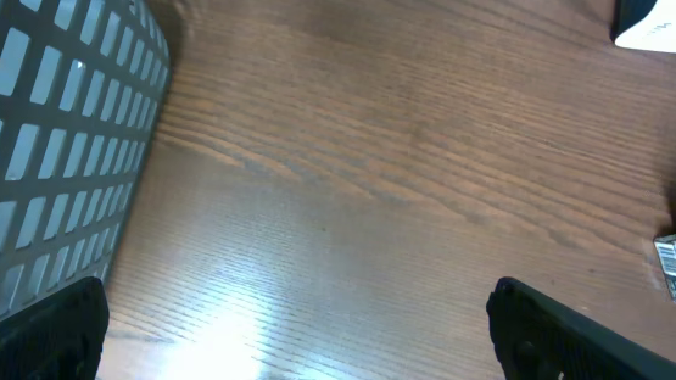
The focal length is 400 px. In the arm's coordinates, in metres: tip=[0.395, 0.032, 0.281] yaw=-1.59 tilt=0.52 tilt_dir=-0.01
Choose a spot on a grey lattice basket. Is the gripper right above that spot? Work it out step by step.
Grey lattice basket: pixel (35, 52)
Where the gripper would land: (291, 216)
Gap right in the image ≈ -0.112 m
Gap up in the image ≈ 0.084 m
Image right, in the arm's axes = (cos(yaw), sin(yaw)) = (cos(-1.59), sin(-1.59)) = (-0.019, -1.000)
Image up, in the arm's axes = (-sin(yaw), cos(yaw)) = (1.000, -0.019)
Move = gap right * image right + gap up * image up = -0.112 * (-0.019, -1.000) + 0.084 * (1.000, -0.019) = (0.086, 0.110) m
Target = tip + move = (0.395, 0.032) + (0.086, 0.110) = (0.481, 0.142) m
Length of the move = sqrt(0.086^2 + 0.110^2) = 0.140 m
Lined up (within 0.02 m)? 0.140 >= 0.02, so no
